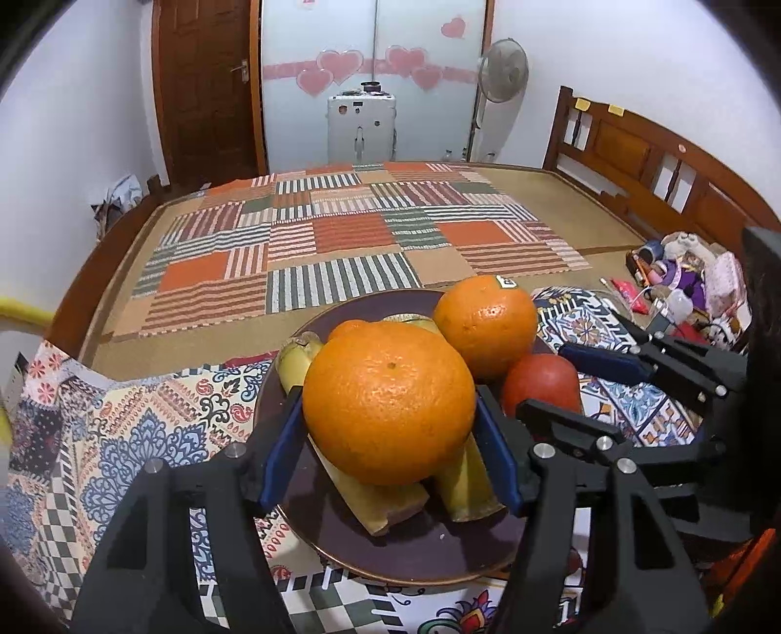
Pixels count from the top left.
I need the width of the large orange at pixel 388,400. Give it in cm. About 5.9cm, judging by the image.
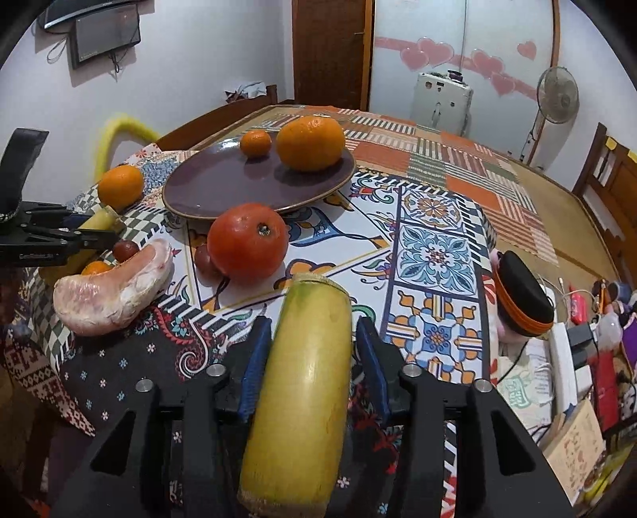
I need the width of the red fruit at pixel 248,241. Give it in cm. About 4.7cm, judging by the image.
